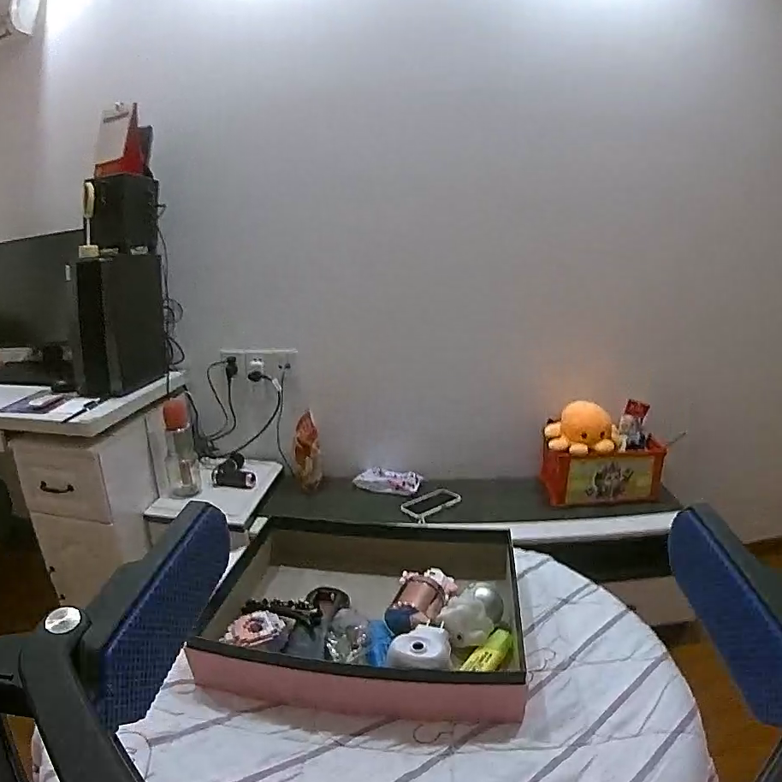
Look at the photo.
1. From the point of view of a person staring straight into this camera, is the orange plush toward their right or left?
left
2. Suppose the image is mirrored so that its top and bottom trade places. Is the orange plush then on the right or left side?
right
